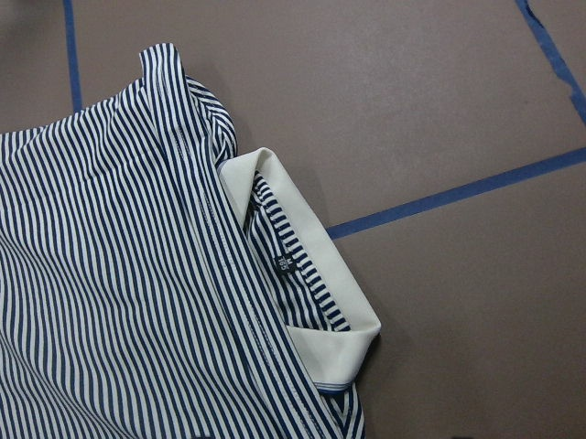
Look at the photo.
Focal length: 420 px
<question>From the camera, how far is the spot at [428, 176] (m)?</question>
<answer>~0.316 metres</answer>
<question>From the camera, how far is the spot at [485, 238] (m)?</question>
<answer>~0.295 metres</answer>
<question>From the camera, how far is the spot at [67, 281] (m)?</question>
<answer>~0.343 metres</answer>
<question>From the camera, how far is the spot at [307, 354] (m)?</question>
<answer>~0.293 metres</answer>
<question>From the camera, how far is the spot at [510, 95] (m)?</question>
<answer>~0.320 metres</answer>
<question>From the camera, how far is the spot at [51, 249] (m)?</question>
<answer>~0.345 metres</answer>
